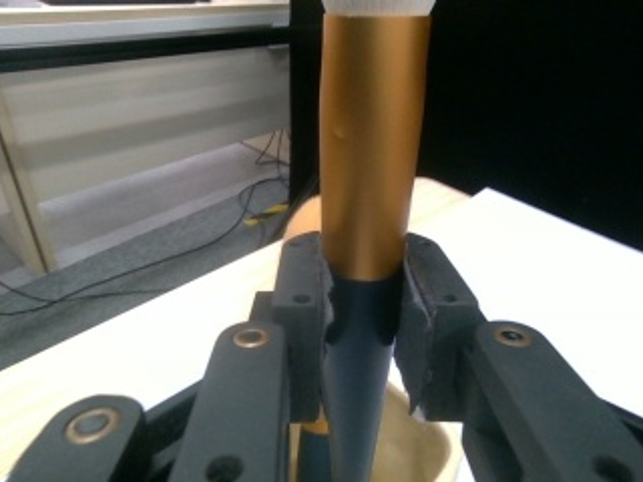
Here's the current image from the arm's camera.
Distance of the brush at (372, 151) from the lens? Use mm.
74

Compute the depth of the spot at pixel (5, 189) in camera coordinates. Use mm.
1127

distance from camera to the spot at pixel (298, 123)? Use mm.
1329

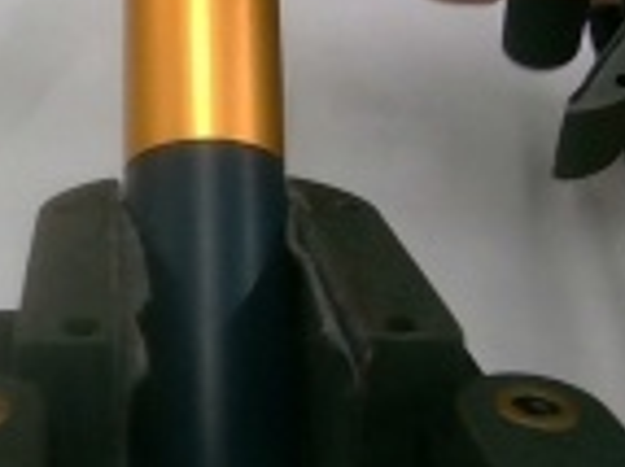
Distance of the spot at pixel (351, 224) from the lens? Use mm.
87

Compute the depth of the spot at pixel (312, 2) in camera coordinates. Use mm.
428

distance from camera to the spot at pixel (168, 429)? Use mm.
77

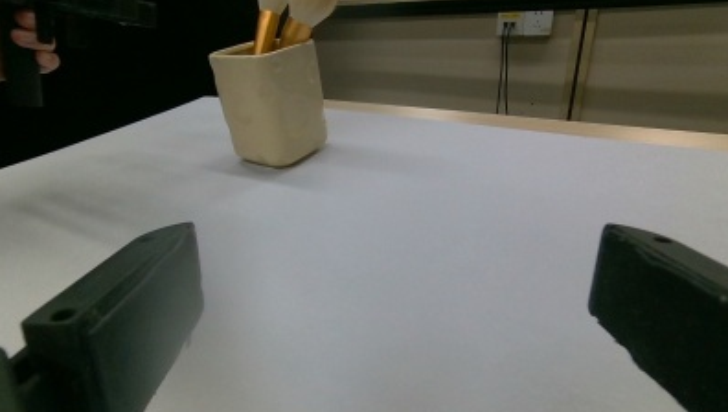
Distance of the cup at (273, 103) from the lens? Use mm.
357

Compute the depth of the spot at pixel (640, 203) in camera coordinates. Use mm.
283

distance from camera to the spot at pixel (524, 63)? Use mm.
1363

